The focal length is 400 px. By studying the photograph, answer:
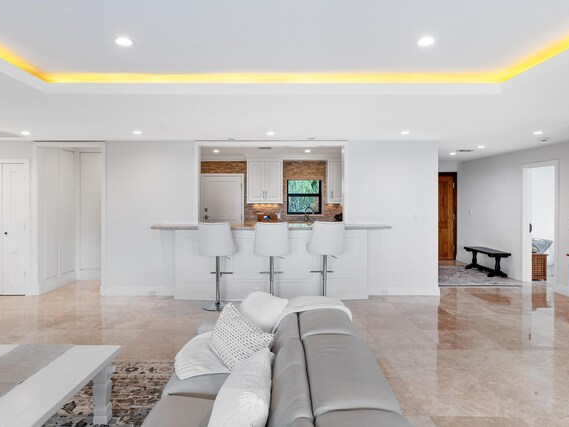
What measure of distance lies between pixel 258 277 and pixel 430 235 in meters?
2.75

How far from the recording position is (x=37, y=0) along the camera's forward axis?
6.98ft

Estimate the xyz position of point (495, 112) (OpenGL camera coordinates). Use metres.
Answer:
(2.20, 1.05, -4.24)

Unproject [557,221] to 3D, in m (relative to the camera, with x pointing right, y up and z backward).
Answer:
(4.41, -0.13, -6.62)

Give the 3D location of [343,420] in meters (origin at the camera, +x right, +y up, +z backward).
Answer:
(0.17, -0.61, -1.18)

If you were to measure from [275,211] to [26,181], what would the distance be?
4.85 meters

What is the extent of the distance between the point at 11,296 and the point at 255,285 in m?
3.76

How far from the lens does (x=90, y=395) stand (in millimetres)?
2826

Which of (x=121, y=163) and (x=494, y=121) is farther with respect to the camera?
(x=121, y=163)

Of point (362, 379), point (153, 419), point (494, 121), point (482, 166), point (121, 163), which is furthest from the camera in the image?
point (482, 166)

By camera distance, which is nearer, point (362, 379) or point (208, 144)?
point (362, 379)

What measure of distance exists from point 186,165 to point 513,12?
188 inches

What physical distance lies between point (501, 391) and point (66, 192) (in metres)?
6.85

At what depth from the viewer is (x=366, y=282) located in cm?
592

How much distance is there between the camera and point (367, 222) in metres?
6.22

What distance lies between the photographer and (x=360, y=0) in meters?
2.18

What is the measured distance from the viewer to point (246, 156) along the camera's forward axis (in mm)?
8642

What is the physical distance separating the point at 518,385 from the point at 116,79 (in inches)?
163

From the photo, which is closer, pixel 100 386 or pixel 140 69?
pixel 100 386

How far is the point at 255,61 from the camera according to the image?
10.2 feet

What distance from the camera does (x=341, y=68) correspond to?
327cm

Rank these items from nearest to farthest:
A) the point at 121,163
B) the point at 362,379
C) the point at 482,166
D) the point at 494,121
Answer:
the point at 362,379
the point at 494,121
the point at 121,163
the point at 482,166

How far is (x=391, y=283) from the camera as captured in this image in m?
6.25
